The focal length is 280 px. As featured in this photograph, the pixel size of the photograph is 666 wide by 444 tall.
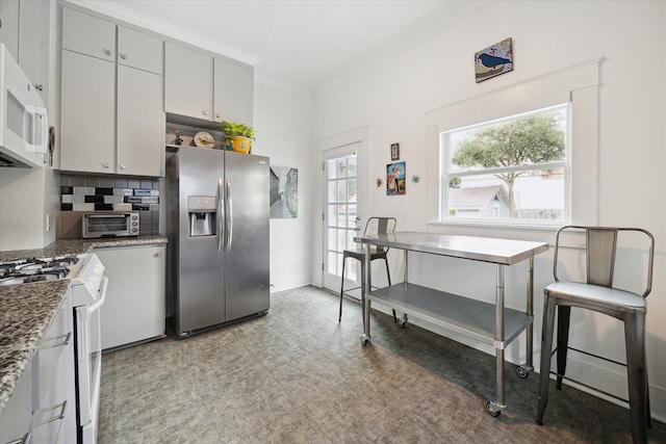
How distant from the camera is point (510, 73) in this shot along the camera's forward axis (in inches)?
88.2

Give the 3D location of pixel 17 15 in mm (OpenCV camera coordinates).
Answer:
(-1999, -1310, 1795)

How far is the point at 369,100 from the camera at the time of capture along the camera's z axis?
11.3 ft

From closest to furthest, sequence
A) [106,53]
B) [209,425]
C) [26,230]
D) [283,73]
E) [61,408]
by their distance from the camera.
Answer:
[61,408] < [209,425] < [26,230] < [106,53] < [283,73]

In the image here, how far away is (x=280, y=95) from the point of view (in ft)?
13.2

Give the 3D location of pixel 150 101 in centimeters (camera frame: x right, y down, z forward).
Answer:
(-176, -116, 273)

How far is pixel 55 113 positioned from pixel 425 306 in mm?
3352

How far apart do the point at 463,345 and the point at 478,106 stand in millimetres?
2095

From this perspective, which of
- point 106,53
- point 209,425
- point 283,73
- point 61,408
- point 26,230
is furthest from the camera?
point 283,73

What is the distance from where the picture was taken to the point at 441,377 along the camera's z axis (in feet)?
6.73

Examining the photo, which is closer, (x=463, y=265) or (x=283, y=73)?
(x=463, y=265)

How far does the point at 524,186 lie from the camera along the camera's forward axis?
228 centimetres

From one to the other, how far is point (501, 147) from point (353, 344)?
7.02 feet

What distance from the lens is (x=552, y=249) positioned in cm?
205

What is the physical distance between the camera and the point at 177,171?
2.64m

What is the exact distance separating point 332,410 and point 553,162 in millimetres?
2310

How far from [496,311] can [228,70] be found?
3.46 metres

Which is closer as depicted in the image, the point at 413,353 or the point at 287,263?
the point at 413,353

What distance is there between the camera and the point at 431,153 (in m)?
2.78

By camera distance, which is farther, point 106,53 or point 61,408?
point 106,53

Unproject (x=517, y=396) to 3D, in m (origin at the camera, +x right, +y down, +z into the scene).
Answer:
(1.21, 1.15, 1.86)

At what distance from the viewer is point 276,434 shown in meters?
1.56

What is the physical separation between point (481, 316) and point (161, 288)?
2695mm
